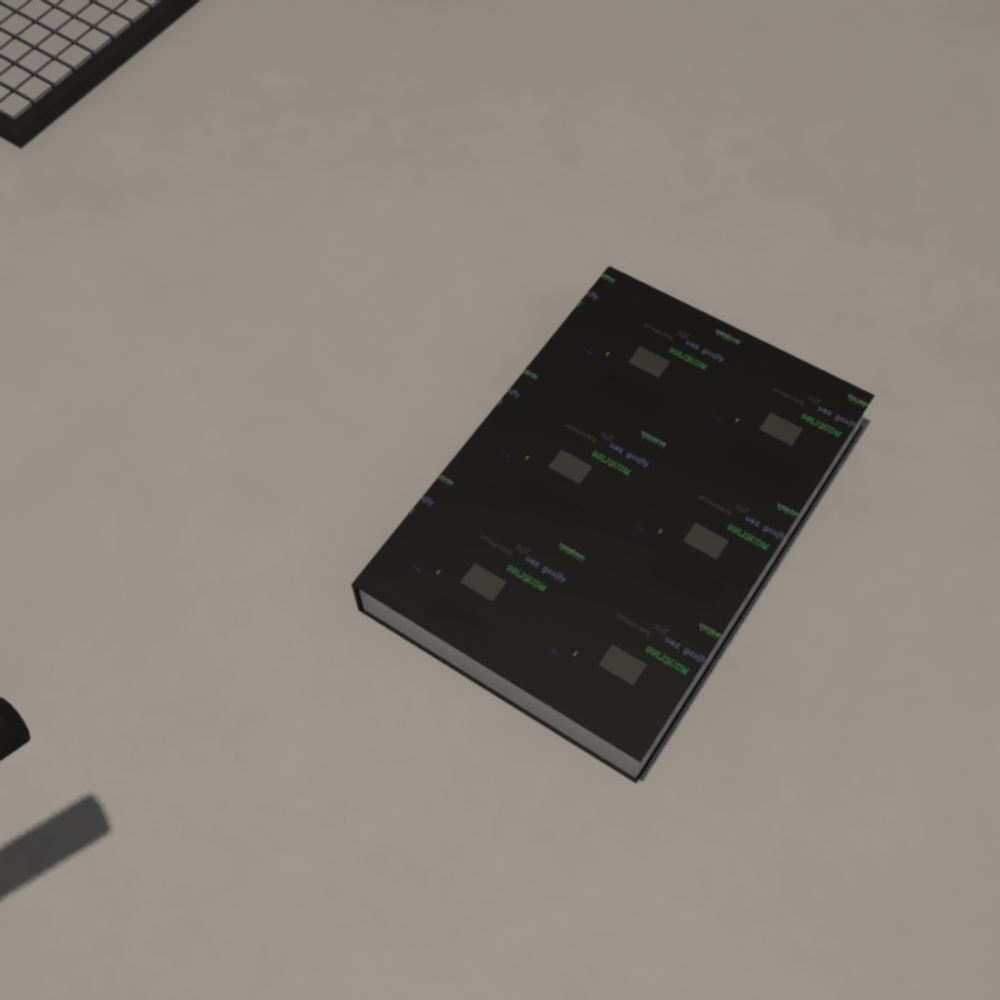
At what distance from the camera does the book seen at 614,517 appear?

67.5cm

What's the spatial distance between the spot at pixel 610,796 and the book seen at 614,517?

14.2cm

How far off is the spot at pixel 537,539 from whoever took this picture?

66.9cm

What depth would a depth sensor at the camera report for the spot at pixel 690,540?

66.7cm

How far off is the spot at pixel 728,753 from whoever took this picture?

64.2cm

Distance of the spot at pixel 530,367 relative to the spot at pixel 434,407?

6.4cm

